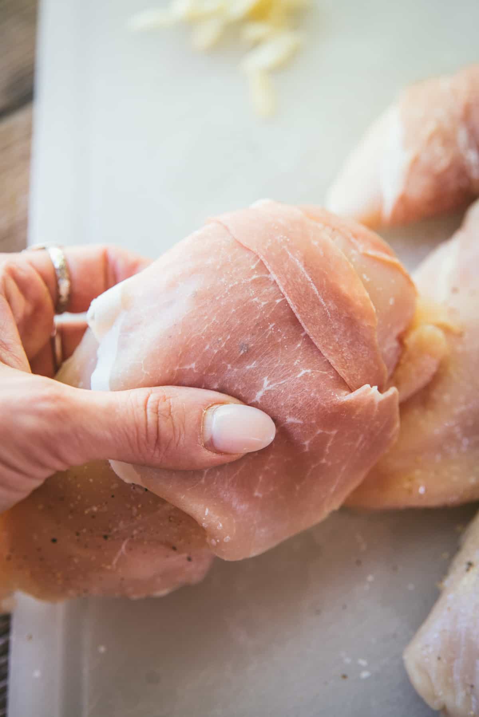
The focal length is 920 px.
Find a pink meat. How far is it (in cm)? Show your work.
Pixel: (261, 369)
Edges: (232, 213), (293, 532)
Span in the image = √((293 − 232)² + (532 − 213)²) = 325 px
True span ≈ 7.9 cm
Depth = focal length × true span ÷ span in the image = 920 × 7.9 ÷ 325 = 22.4 cm
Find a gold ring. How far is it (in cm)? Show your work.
Pixel: (59, 273)
Edges: (47, 245), (65, 310)
Span in the image = √((65 − 47)² + (310 − 245)²) = 67 px
True span ≈ 1.9 cm
Depth = focal length × true span ÷ span in the image = 920 × 1.9 ÷ 67 = 26.1 cm
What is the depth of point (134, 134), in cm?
34.9
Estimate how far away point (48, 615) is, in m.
0.27
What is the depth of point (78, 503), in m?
0.24
